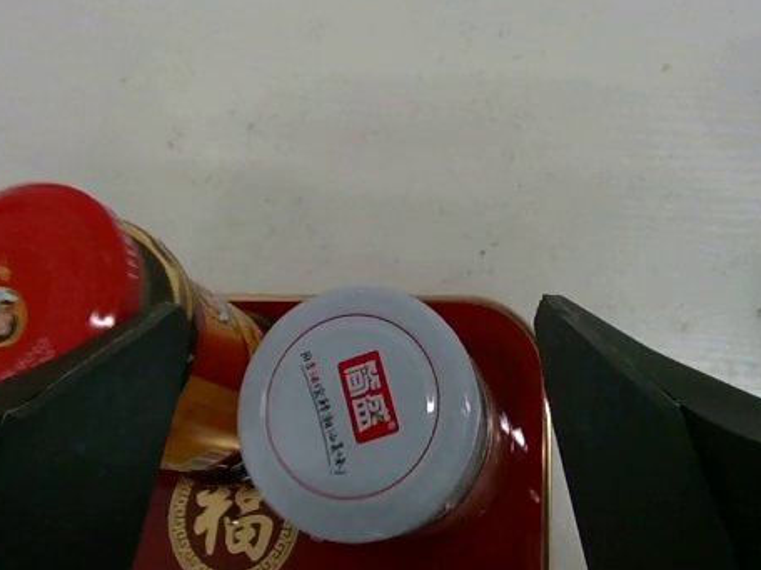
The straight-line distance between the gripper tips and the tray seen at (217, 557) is one hundred fifty-three millimetres.
